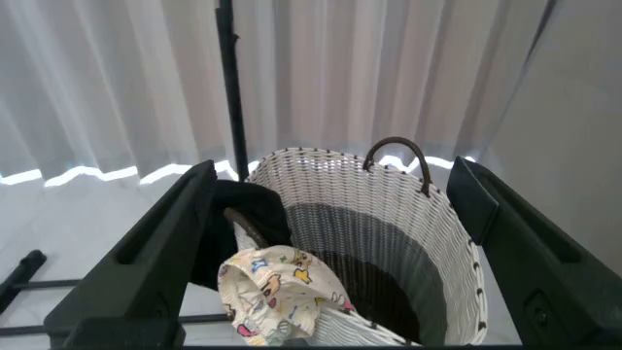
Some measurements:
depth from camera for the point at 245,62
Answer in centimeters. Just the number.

121.2

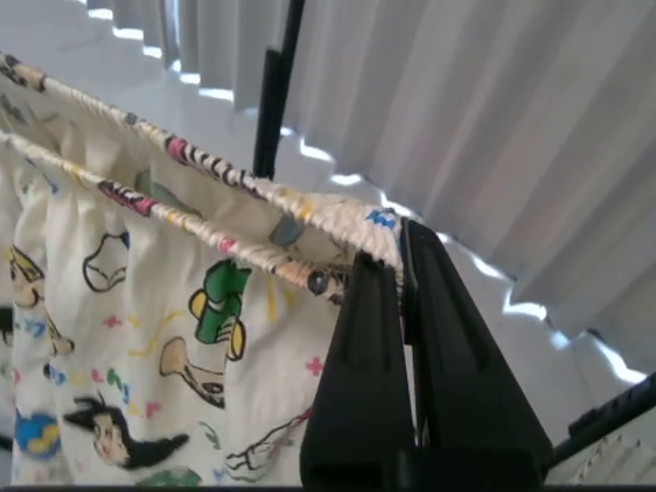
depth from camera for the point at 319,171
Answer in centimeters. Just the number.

171.9

